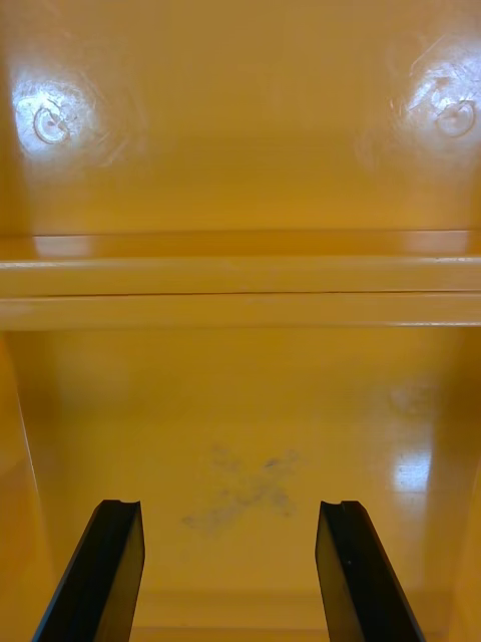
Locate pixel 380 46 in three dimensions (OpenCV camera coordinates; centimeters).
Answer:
(7.1, -13.2, 18.8)

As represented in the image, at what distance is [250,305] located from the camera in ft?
0.529

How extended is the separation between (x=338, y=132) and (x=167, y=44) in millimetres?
94

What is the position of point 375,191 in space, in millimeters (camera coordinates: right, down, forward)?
(75, -68, 207)

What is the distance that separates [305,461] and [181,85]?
23.0 cm

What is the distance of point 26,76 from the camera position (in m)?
0.195

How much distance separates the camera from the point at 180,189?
0.209 m

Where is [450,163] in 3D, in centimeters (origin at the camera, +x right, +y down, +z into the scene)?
(11.3, -8.2, 20.3)

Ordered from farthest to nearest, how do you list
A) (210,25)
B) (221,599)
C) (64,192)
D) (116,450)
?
(221,599) > (116,450) > (64,192) > (210,25)

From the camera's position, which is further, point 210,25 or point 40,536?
point 40,536

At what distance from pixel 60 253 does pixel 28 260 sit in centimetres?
1.5

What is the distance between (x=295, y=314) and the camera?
0.529ft

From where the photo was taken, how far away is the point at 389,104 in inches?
7.69

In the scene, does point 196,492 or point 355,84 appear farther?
point 196,492

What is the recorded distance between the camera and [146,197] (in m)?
0.211

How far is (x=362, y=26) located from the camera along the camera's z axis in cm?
18.6

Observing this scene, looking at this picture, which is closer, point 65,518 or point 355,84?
point 355,84

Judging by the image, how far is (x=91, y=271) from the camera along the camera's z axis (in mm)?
160

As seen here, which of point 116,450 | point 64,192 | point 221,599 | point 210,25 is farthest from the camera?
point 221,599

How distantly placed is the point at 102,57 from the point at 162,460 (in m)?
0.232

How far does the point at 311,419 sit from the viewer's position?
0.814 feet

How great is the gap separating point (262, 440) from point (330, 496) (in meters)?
0.063

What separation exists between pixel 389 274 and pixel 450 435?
0.153m
